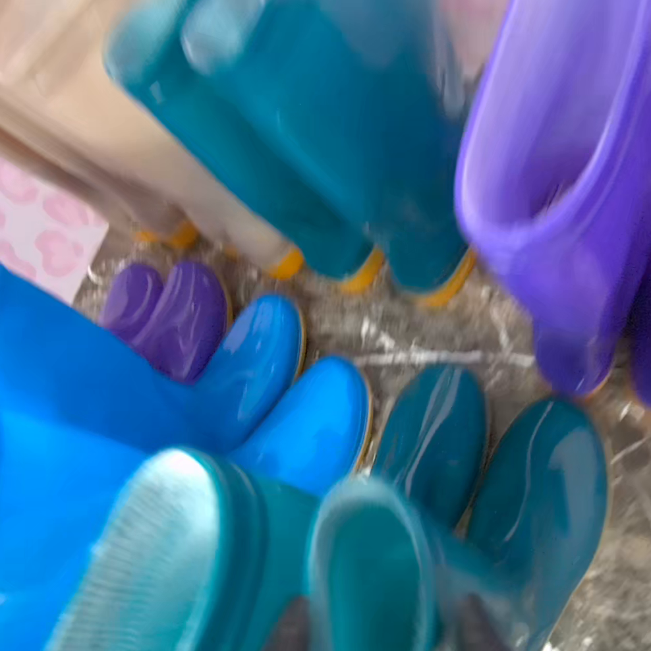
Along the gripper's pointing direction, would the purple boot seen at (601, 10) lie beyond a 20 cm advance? no
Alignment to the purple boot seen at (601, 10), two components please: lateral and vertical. right 6.0 cm, then up 11.5 cm
